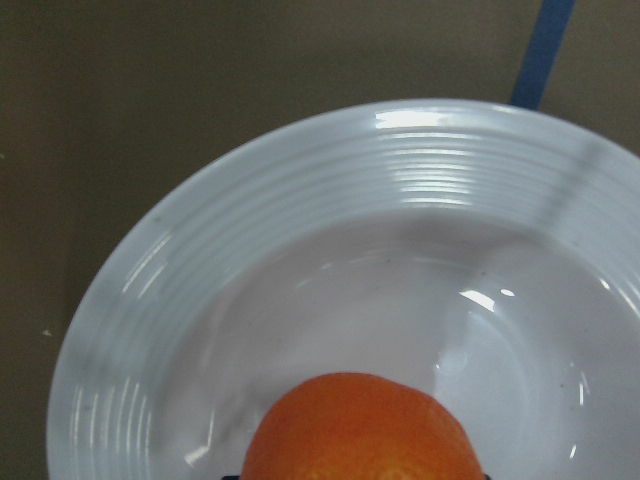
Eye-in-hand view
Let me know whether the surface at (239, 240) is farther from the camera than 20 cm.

nope

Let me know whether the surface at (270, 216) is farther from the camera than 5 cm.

yep

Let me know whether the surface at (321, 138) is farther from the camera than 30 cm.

nope

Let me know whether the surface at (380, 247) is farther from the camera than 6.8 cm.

yep

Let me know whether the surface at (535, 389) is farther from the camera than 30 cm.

nope

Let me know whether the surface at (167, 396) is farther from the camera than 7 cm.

yep

